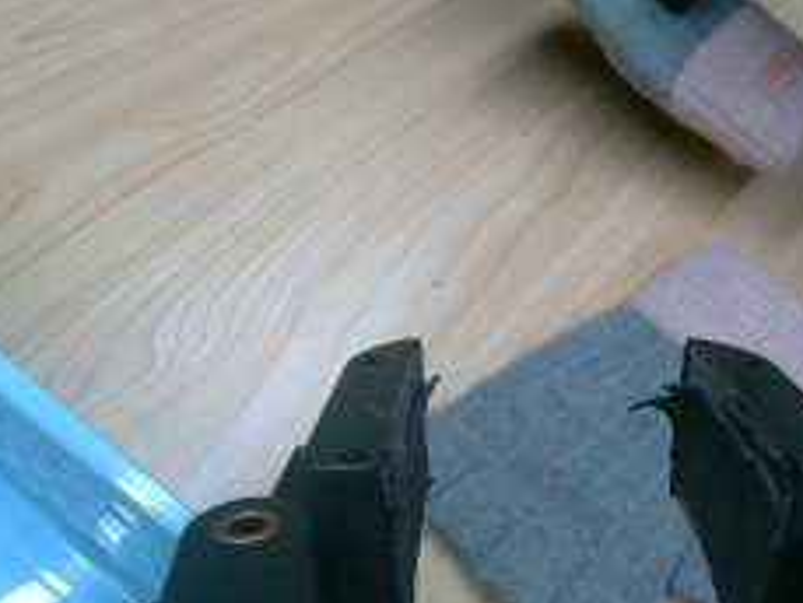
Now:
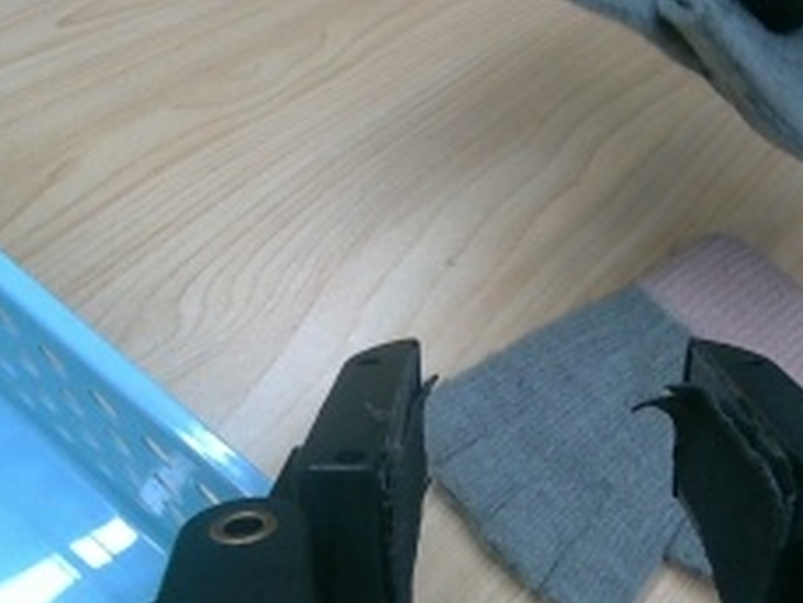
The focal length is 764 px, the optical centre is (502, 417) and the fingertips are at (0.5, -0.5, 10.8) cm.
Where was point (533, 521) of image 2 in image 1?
[529, 559]
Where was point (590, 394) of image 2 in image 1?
[585, 420]
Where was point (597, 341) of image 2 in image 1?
[591, 363]
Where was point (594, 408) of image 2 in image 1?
[590, 435]
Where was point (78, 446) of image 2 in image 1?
[43, 498]
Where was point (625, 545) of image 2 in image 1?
[626, 580]
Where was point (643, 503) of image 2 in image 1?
[643, 534]
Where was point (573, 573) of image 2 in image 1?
out of view
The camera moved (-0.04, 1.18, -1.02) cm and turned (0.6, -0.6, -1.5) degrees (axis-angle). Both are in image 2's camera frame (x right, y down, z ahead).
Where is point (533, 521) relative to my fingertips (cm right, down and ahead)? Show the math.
Match in image 1: (529, 559)
Lens distortion: small
With the camera's turn undone = (529, 559) rotated by (-0.6, 0.6, 1.5) degrees = (533, 568)
Parallax in y = 568 - 521 = 47 px
Pixels from centre = 568 - 417 = 151 px
Depth = (focal length * move down - pixels from centre * move ahead) / parallax = (764 * 1.18 - 151 * (-1.02)) / 47 = (901.52 - (-154.02)) / 47 = 1055.54 / 47 = 22.5 cm
Right of the camera = (x - centre x) * depth / focal length = (533 - 502) * 22.5 / 764 = 0.9 cm
Down from the camera = (y - centre y) * depth / focal length = (521 - 417) * 22.5 / 764 = 3.1 cm
From the fingertips = (right, down, depth) - fingertips = (0.9, 3.1, 22.5) - (0.5, -0.5, 10.8) = (0.4, 3.6, 11.7) cm
Would the fingertips close on that exact spot? no
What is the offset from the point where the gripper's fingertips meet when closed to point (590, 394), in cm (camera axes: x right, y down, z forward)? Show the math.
Match in image 1: (585, 420)
Lens distortion: small
With the camera's turn undone = (585, 420) rotated by (-0.6, 0.6, 1.5) degrees = (593, 430)
Parallax in y = 430 - 394 = 36 px
Pixels from centre = 430 - 417 = 13 px
Depth = (focal length * move down - pixels from centre * move ahead) / parallax = (764 * 1.18 - 13 * (-1.02)) / 36 = (901.52 - (-13.26)) / 36 = 914.78 / 36 = 25.4 cm
Right of the camera = (x - centre x) * depth / focal length = (590 - 502) * 25.4 / 764 = 2.9 cm
Down from the camera = (y - centre y) * depth / focal length = (394 - 417) * 25.4 / 764 = -0.8 cm
From the fingertips = (right, down, depth) - fingertips = (2.9, -0.8, 25.4) - (0.5, -0.5, 10.8) = (2.4, -0.3, 14.6) cm
Would the fingertips close on that exact spot? no
